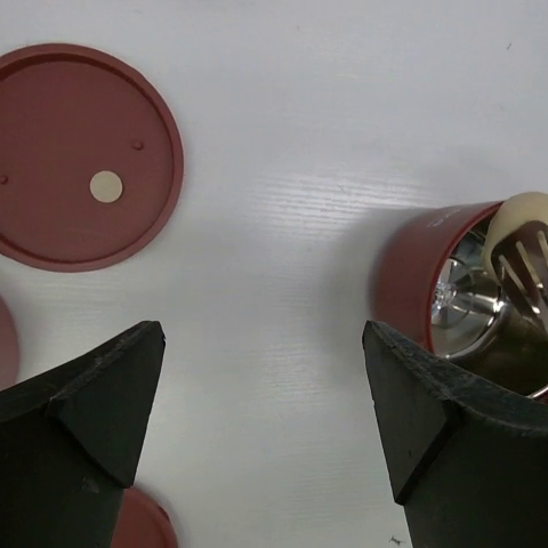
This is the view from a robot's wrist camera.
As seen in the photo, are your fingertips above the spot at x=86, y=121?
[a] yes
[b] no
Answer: b
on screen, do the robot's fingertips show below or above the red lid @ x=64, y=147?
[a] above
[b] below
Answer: b
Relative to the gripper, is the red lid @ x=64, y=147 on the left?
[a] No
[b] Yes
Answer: b
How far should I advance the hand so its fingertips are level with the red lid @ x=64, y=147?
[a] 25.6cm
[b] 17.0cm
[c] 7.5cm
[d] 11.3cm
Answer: b
